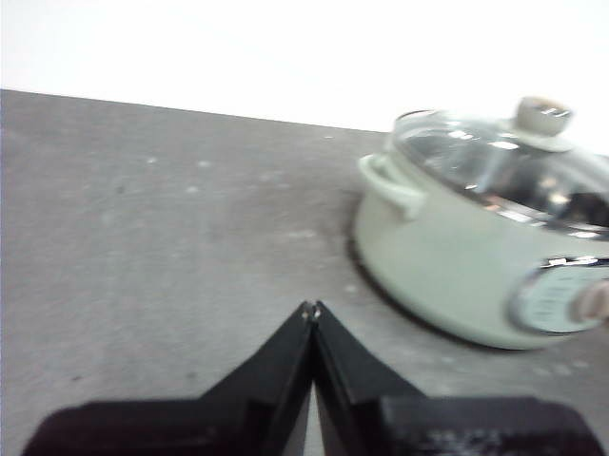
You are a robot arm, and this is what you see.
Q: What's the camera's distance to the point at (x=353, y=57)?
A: ~75.1 centimetres
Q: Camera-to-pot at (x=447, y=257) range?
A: ~34.2 centimetres
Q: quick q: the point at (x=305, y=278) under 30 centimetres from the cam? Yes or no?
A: no
